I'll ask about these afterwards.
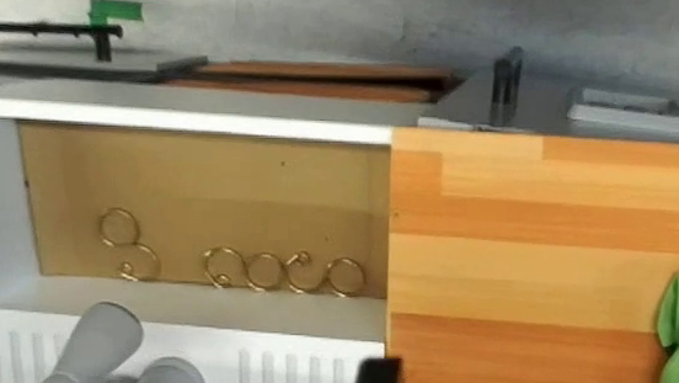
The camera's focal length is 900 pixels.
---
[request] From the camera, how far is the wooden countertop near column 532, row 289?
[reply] About 64.2 cm
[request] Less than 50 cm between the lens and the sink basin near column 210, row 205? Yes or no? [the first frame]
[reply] No
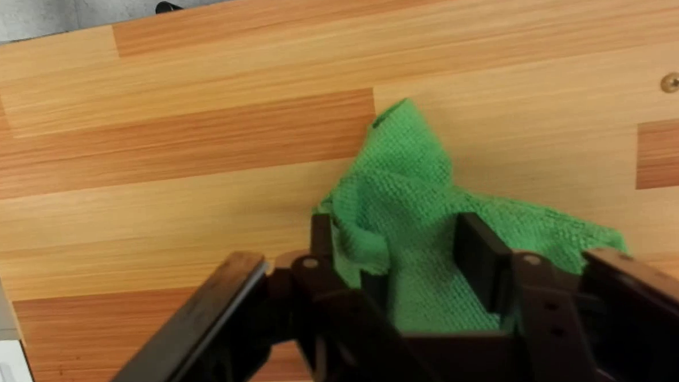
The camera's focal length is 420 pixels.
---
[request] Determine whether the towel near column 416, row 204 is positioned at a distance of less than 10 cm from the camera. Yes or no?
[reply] No
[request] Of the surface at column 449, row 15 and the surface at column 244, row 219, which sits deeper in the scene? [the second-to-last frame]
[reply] The surface at column 449, row 15
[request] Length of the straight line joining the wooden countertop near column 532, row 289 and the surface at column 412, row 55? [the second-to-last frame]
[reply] About 68.7 cm
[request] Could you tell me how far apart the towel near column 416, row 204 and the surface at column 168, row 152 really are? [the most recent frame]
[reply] About 12.9 cm
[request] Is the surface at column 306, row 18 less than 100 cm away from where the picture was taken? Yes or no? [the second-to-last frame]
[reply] No
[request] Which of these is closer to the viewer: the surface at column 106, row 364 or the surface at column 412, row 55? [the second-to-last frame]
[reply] The surface at column 106, row 364
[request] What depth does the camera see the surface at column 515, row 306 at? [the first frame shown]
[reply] About 64.7 cm
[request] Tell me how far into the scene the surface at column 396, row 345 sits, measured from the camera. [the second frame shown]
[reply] About 8.9 cm
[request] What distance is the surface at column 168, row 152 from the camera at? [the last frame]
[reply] About 21.5 cm
